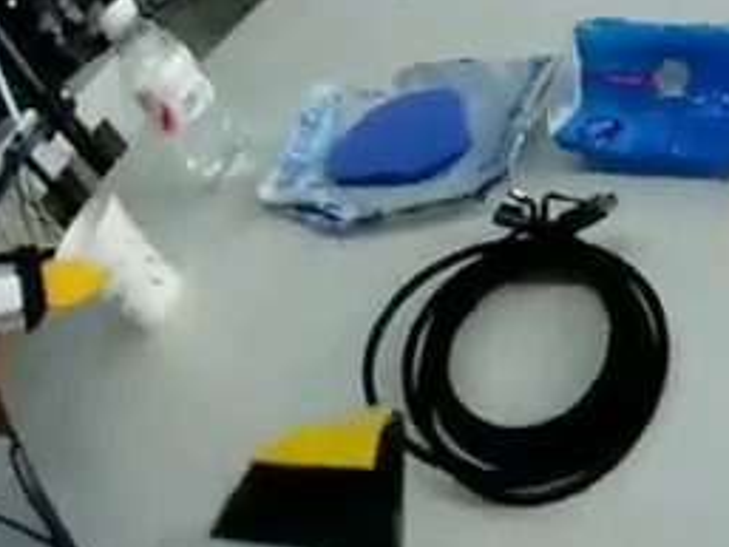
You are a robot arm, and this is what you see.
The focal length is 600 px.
What distance separates the surface at <415, 191> from the camera (cm)? Answer in a sentence.
In camera coordinates, the surface at <415, 191> has a depth of 31 cm.
distance camera the blue packet located at <704, 94>
Give it in cm. Answer in a sentence.
Relative to the camera, the blue packet located at <704, 94> sits at a depth of 22 cm.
What's the distance to the surface at <645, 426> from the camera position (cm)? Answer in a sentence.
Along the camera's viewing axis, the surface at <645, 426> is 17 cm out.
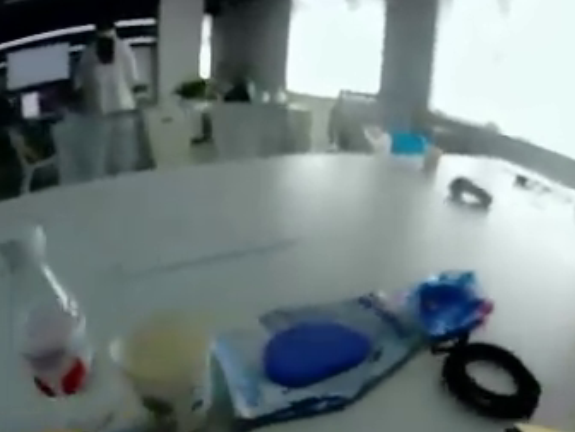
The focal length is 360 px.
What distance separates the pale cup located at <165, 362> from the camera (cm)? Answer in a sentence.
In camera coordinates, the pale cup located at <165, 362> has a depth of 22 cm.
distance camera the plastic bottle located at <48, 326>
Give it in cm. Answer in a sentence.
Relative to the camera, the plastic bottle located at <48, 326> sits at a depth of 18 cm.
What's the distance to the surface at <88, 105> from the camera position (cm)? Answer in a sentence.
Along the camera's viewing axis, the surface at <88, 105> is 219 cm out.
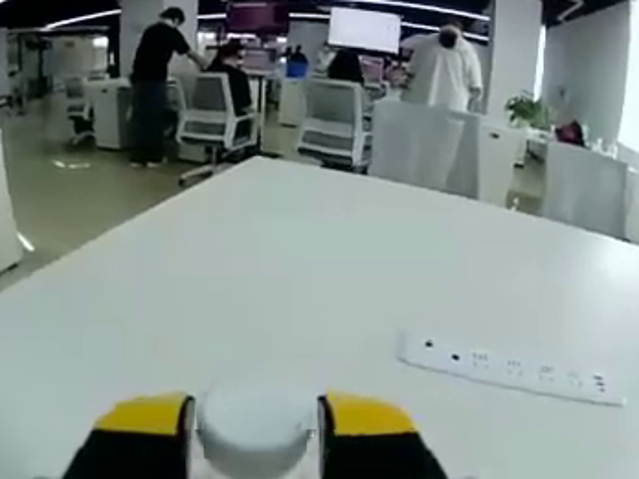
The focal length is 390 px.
What distance separates the white counter located at <381, 298> from the camera (cm)? Answer in a sentence.
In camera coordinates, the white counter located at <381, 298> has a depth of 47 cm.
distance camera the surface at <109, 195>
Give it in cm. Answer in a sentence.
Relative to the camera, the surface at <109, 195> sits at a depth of 257 cm.
What's the distance to the surface at <531, 116> from the camera position (cm)? Answer in a sentence.
Along the camera's viewing axis, the surface at <531, 116> is 291 cm out.
